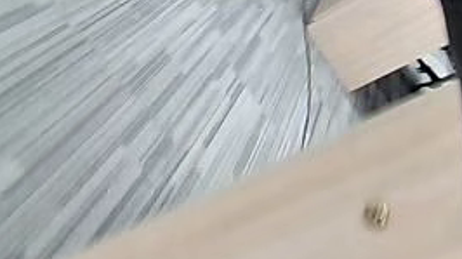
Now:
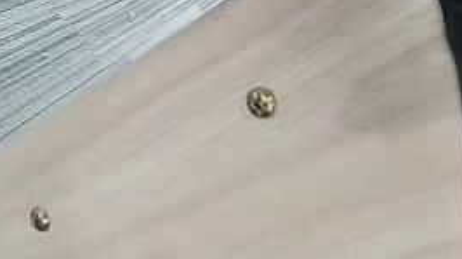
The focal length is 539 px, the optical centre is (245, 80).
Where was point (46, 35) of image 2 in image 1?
[56, 44]
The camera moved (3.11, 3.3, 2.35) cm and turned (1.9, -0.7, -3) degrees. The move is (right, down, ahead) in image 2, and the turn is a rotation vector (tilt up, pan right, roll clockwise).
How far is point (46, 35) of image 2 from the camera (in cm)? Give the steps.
Same point in image 1: (56, 44)
Lens distortion: small
Without the rotation = (56, 44) rotated by (-1.9, 0.7, 3) degrees = (65, 52)
Parallax in x = 65 - 46 = 19 px
Pixels from centre = 65 - 245 = -180 px
Depth = (focal length * move right - pixels from centre * move ahead) / parallax = (539 * 3.11 - (-180) * 2.35) / 19 = (1676.29 - (-423)) / 19 = 2099.29 / 19 = 110.5 cm
